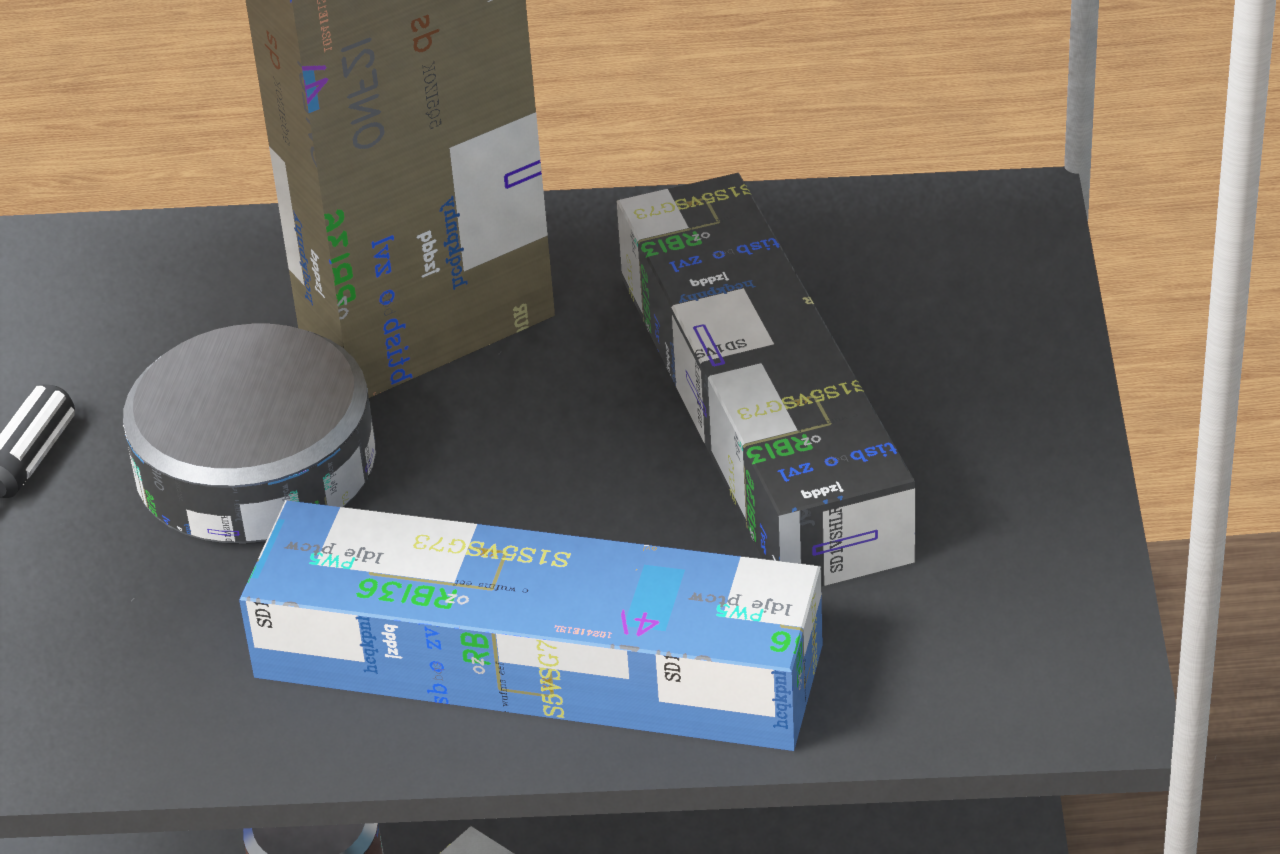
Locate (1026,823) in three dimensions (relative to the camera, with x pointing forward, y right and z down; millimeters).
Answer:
(1403, 171, 175)

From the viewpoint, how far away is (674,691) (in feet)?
3.293

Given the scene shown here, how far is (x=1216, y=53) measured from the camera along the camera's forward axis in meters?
3.410

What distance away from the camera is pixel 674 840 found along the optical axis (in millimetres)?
1406

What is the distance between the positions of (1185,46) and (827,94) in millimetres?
393

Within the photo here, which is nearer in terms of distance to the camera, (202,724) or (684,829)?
(202,724)

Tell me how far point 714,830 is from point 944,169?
194.5 cm

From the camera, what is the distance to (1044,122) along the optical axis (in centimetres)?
333.4

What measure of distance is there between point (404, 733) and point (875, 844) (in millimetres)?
423

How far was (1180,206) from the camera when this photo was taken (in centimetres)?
321.4

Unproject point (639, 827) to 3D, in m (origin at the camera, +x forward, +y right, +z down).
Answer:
(1.413, 0.000, 0.178)

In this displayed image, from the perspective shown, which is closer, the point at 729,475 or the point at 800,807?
the point at 729,475

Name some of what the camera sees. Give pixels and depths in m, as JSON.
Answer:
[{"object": "can", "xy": [248, 430], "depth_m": 1.087}]

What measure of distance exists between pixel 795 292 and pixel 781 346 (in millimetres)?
30

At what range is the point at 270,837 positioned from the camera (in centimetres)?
124.2

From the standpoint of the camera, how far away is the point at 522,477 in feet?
3.656

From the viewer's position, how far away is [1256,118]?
0.825 metres

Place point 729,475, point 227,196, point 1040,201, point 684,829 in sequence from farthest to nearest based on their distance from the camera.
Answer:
point 227,196
point 684,829
point 1040,201
point 729,475
